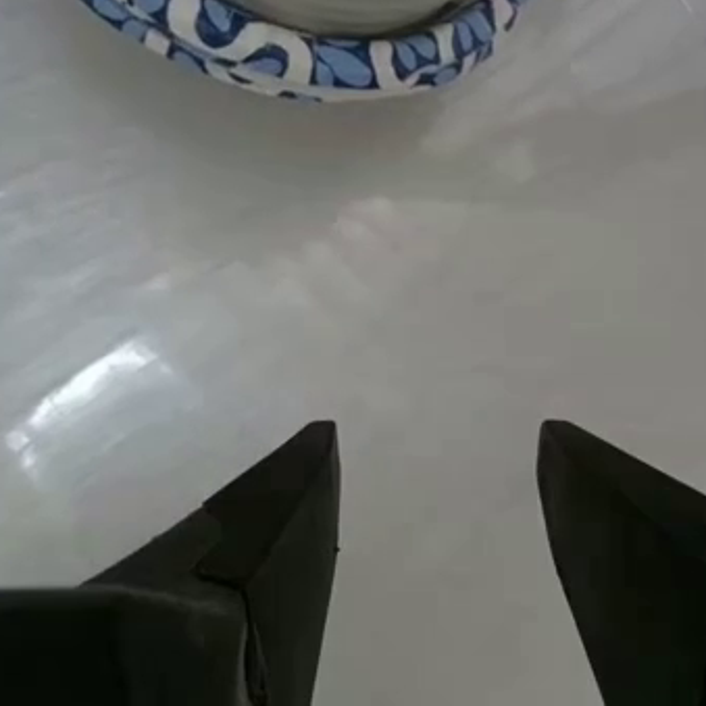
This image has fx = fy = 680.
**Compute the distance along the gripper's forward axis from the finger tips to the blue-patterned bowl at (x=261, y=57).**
11.9 cm

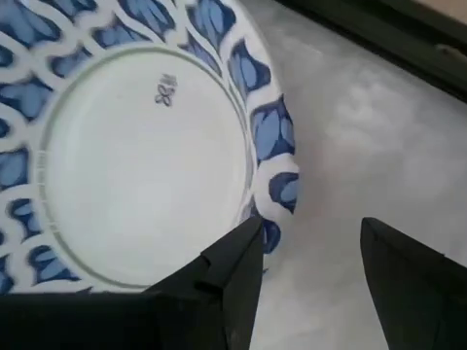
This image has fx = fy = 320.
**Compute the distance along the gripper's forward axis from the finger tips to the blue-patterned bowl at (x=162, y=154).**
8.2 cm

